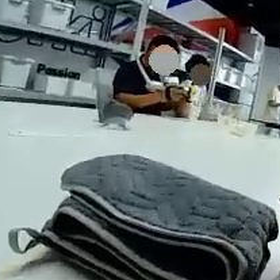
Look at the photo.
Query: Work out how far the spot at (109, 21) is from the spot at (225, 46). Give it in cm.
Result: 183.4 centimeters
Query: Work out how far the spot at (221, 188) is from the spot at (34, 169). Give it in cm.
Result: 30.0 centimeters
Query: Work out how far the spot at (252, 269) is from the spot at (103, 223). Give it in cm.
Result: 11.0 centimeters
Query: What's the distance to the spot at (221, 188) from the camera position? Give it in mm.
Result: 271 millimeters
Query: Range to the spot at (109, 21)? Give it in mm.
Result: 3198 millimeters
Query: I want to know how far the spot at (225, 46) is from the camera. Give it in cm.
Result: 399.7 centimeters
